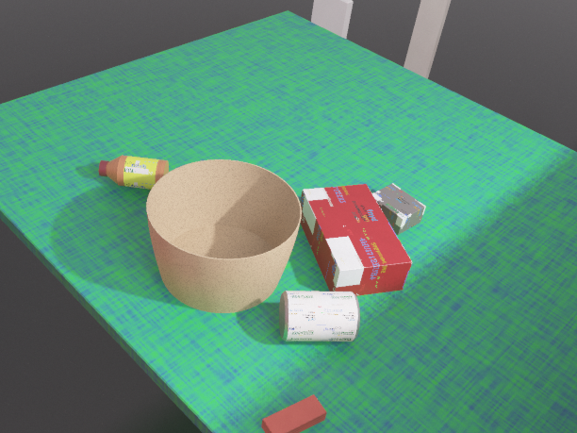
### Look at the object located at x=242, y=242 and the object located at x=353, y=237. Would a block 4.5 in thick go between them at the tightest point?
nope

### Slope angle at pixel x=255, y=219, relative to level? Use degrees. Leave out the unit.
80

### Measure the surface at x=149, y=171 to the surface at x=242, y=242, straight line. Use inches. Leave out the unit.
8.8

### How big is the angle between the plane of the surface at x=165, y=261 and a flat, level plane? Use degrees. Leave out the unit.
82

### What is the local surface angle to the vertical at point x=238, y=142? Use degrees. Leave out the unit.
90

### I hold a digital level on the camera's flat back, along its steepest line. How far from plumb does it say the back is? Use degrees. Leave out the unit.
40

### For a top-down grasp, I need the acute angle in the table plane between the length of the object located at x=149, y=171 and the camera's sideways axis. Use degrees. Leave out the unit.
2

